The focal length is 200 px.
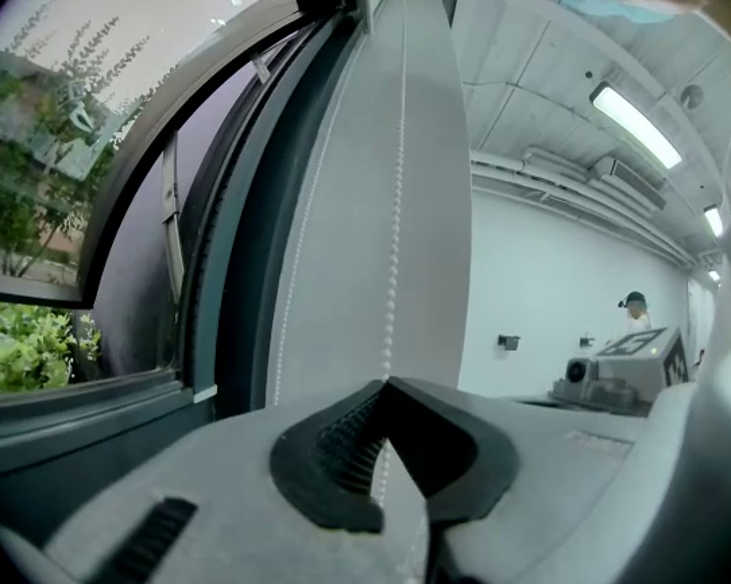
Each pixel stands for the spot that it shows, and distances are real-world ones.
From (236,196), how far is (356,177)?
0.15 m

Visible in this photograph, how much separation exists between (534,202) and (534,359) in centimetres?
157.4

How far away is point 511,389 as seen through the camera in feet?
5.10

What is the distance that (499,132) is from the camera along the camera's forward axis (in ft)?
4.12

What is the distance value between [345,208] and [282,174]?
0.09m

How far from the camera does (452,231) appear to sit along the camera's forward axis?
22.4 cm

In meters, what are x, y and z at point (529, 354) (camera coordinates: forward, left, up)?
(1.562, -1.542, -0.606)

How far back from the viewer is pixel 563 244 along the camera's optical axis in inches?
62.89

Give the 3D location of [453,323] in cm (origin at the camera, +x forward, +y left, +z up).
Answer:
(21.6, -9.9, -3.6)

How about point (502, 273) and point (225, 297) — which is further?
point (502, 273)

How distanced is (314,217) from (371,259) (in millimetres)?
90

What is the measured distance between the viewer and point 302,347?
0.753ft

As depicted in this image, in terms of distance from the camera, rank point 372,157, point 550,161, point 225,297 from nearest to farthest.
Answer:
1. point 225,297
2. point 372,157
3. point 550,161

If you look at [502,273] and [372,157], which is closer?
[372,157]

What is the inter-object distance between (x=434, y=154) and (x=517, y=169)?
1.74 metres

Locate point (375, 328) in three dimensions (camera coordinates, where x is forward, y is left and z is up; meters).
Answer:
(0.226, -0.011, -0.041)

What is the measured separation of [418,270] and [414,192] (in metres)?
0.10

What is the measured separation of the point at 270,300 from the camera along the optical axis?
0.22 meters

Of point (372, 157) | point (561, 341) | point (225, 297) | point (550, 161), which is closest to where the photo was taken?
point (225, 297)

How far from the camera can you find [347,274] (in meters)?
0.23

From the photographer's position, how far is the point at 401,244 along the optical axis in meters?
0.23

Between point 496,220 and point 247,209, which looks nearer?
point 247,209

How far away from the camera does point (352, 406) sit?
0.269 feet
